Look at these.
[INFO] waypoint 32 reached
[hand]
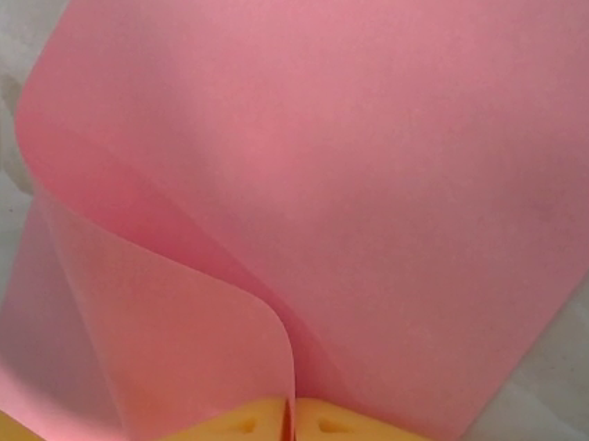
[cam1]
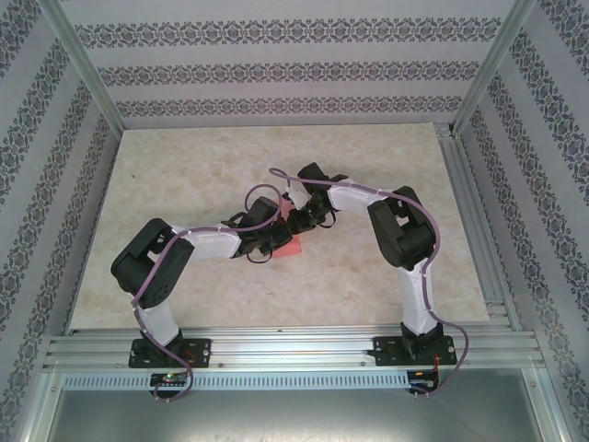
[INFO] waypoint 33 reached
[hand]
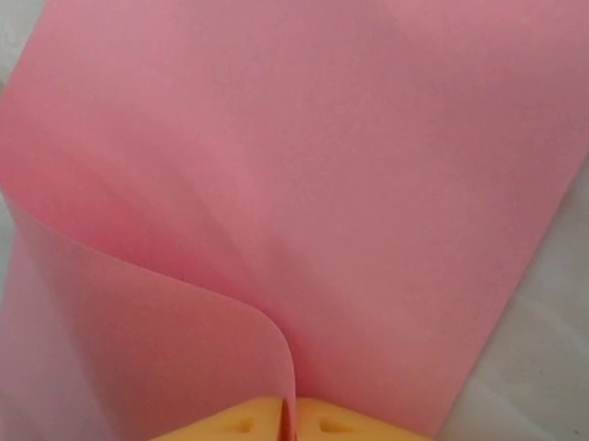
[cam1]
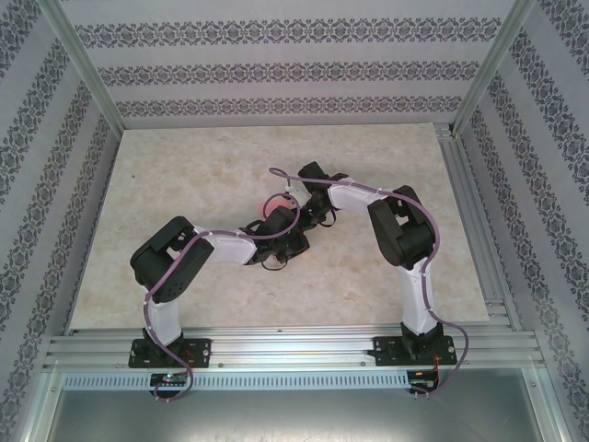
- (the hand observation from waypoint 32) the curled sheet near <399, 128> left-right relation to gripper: right
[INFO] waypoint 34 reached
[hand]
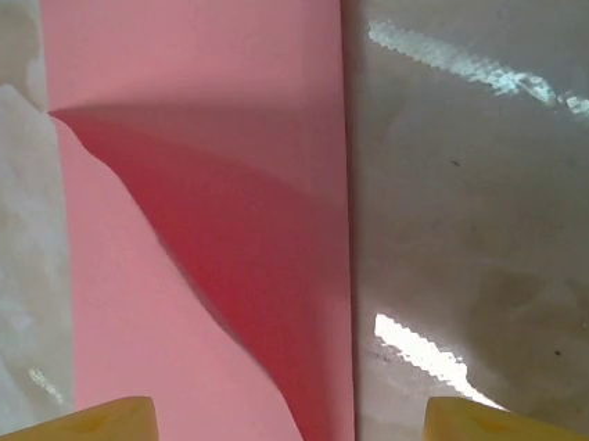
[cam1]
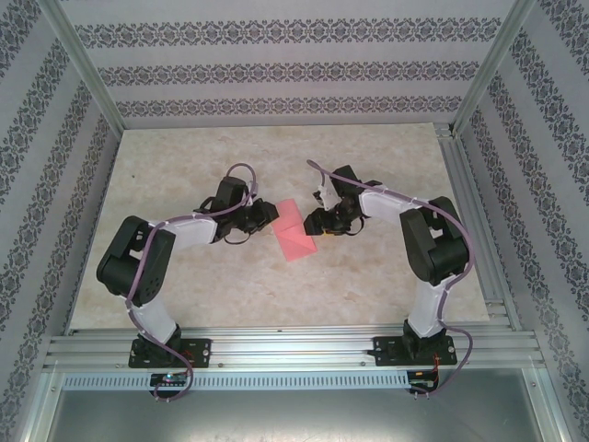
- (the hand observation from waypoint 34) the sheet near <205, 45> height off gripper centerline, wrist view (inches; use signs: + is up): 2.2
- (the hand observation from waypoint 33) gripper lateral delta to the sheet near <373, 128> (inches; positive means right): 0.4
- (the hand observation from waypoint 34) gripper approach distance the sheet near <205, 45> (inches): 2.1
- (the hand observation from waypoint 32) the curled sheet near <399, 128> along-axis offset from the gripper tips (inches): 0.2
